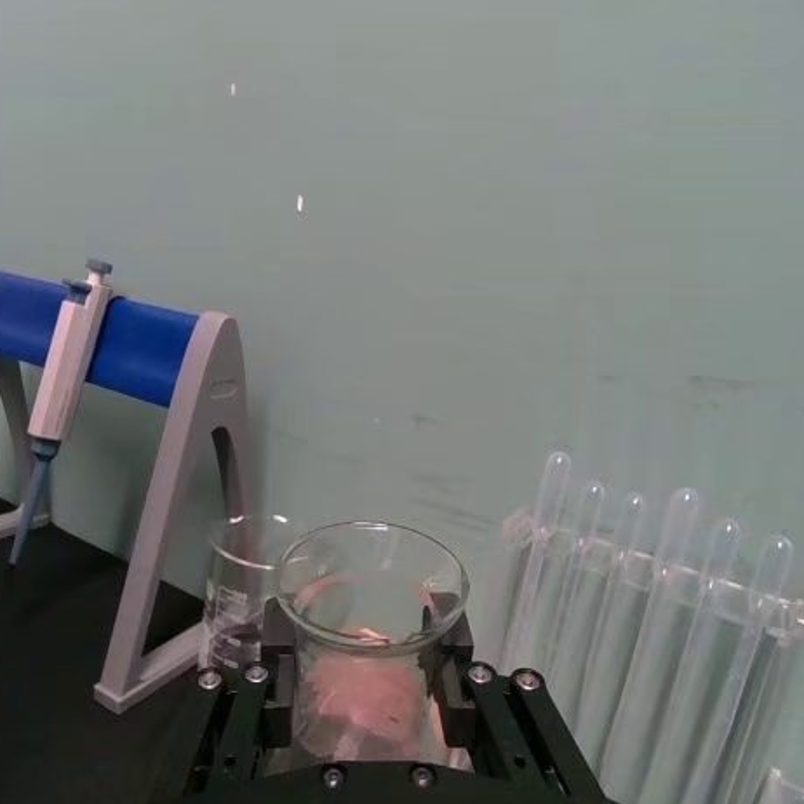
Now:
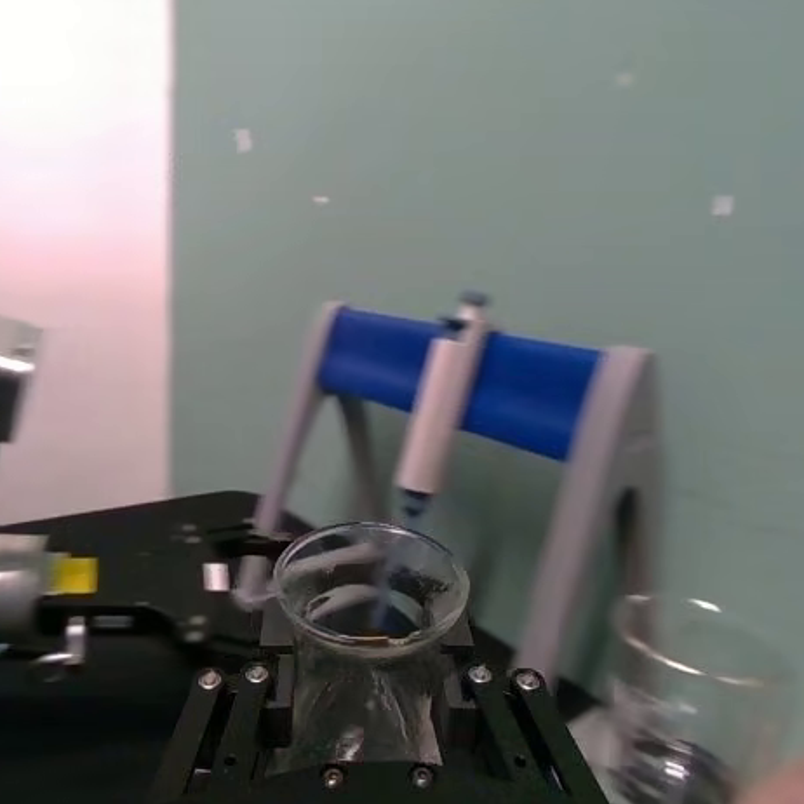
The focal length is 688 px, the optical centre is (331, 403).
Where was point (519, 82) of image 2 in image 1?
[154, 73]
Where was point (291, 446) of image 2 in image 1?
out of view
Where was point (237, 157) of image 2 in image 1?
out of view
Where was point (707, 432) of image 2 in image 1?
[292, 384]
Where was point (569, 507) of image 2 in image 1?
[167, 444]
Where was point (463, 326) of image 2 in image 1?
[87, 290]
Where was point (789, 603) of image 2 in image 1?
[343, 513]
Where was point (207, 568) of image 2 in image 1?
out of view
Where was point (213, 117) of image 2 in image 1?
out of view
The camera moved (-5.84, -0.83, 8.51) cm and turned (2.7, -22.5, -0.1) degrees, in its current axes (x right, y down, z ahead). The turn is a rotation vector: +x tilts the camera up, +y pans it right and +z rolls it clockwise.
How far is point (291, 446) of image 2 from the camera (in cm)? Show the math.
In image 1: out of view, so can't triangulate
Depth ≈ 58.7 cm
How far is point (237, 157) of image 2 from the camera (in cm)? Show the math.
In image 1: out of view, so can't triangulate
Depth ≈ 87.1 cm
